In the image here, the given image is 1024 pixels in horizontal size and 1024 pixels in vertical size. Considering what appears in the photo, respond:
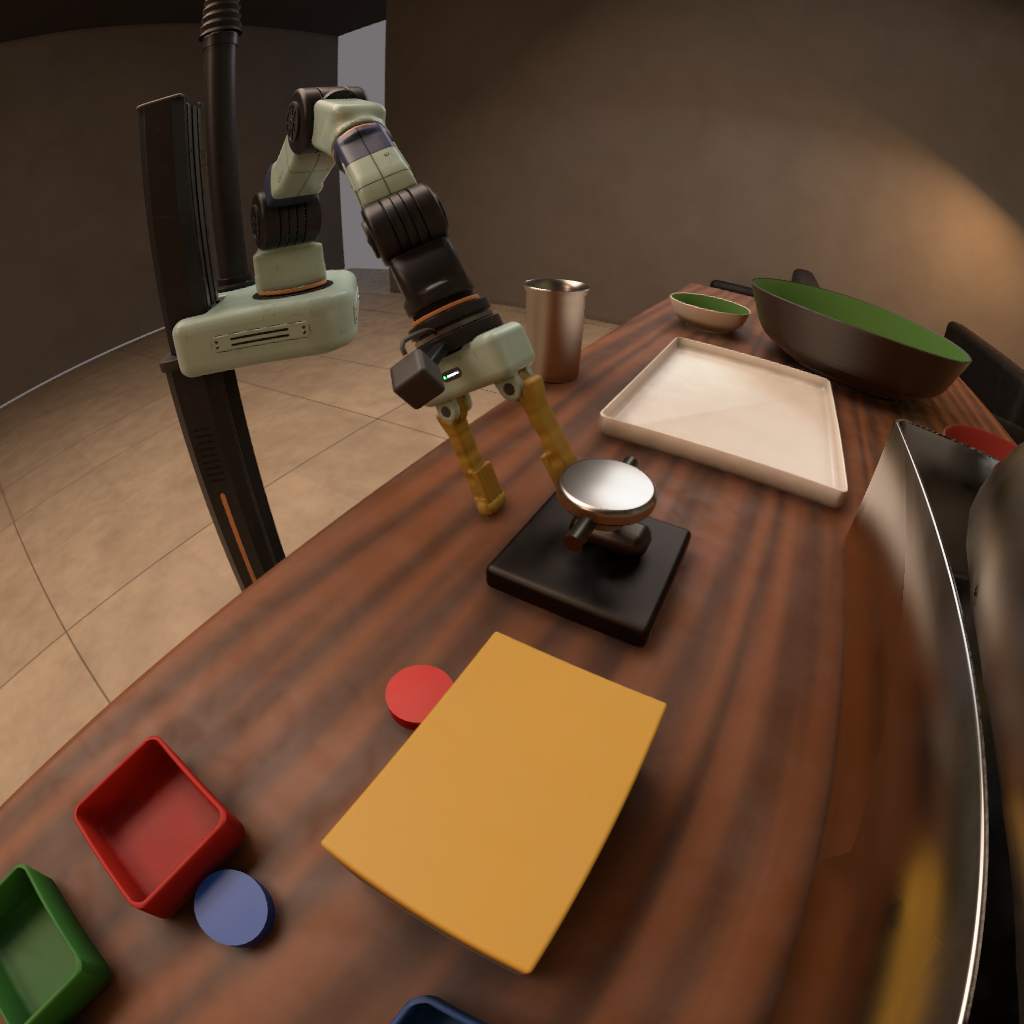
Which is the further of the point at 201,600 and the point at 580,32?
the point at 580,32

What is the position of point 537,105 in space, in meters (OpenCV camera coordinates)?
(0.202, -3.216, 3.060)

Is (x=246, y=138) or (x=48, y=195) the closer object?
(x=48, y=195)

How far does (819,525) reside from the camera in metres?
0.420

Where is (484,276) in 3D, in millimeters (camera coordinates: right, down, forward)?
(-247, -2114, 4167)

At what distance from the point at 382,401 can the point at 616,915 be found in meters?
2.524

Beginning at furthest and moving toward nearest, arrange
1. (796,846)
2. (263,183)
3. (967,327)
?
(263,183) > (967,327) > (796,846)

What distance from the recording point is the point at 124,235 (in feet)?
11.401

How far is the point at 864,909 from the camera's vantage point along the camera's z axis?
0.384ft

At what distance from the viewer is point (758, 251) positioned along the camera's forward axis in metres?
2.948

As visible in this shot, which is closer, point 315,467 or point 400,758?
point 400,758

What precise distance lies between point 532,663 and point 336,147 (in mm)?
400

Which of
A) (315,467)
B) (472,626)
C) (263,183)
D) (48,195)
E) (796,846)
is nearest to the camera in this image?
(796,846)

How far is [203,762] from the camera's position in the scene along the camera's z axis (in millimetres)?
225

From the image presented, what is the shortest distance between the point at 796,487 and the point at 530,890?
17.56 inches

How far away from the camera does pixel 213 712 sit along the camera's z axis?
0.829ft

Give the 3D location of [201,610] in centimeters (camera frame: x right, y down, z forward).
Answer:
(-93.8, 29.8, 129.8)

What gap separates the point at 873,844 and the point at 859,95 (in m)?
4.023

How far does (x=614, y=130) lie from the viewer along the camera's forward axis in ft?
9.629

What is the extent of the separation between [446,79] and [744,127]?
8.357 feet

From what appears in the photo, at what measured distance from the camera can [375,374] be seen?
9.167ft

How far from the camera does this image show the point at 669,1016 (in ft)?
0.431

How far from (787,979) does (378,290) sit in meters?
5.616
